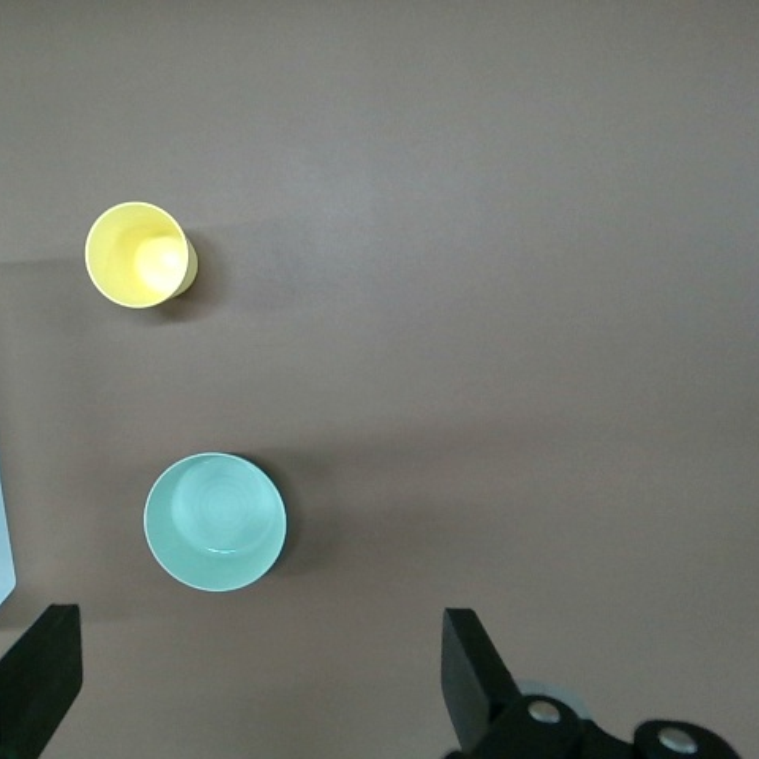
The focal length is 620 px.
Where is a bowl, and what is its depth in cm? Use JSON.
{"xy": [215, 519], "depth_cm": 55.7}
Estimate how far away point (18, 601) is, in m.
0.58
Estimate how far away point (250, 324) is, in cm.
53.5
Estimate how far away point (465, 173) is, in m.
0.51
